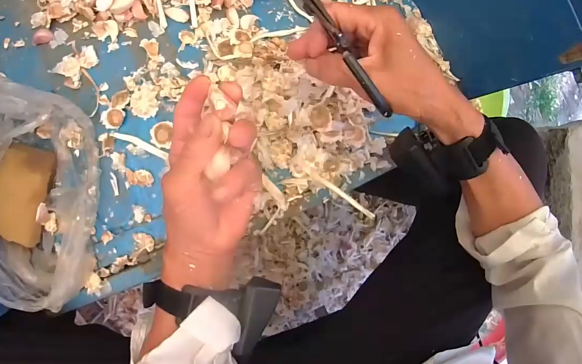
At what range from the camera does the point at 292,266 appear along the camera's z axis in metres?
0.555

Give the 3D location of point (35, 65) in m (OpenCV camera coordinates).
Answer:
(-0.283, -0.136, 0.271)

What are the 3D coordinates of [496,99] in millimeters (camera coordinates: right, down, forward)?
(542, -198, 700)

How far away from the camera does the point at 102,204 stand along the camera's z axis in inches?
11.62

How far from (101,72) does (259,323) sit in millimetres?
303

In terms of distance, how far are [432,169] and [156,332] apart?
0.275 meters

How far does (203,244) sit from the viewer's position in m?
0.237

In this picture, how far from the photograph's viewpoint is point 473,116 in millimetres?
222

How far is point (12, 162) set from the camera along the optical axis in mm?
233

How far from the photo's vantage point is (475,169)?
23.6cm

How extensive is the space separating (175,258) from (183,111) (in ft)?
0.377

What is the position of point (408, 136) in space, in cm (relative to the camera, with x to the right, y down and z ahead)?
(10.9, -4.0, 28.6)

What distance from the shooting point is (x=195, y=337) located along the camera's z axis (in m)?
0.220

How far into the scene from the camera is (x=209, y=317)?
0.227 meters

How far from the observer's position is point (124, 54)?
301mm

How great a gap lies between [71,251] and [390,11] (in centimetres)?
34.1

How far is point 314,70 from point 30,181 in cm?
28.1
